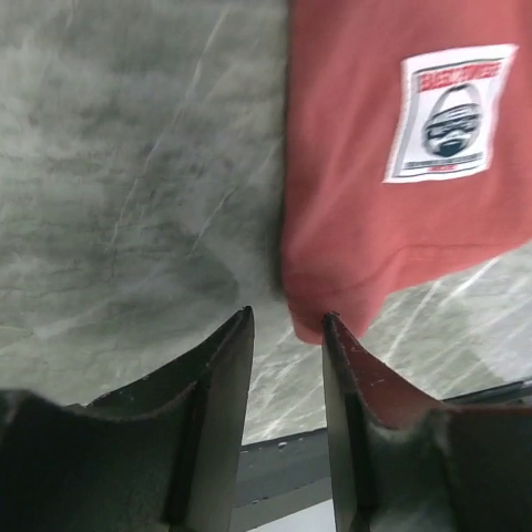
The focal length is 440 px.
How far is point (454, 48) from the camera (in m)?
0.12
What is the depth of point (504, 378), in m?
0.40
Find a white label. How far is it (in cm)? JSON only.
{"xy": [452, 88], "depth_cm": 12.6}
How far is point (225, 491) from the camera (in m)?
0.10
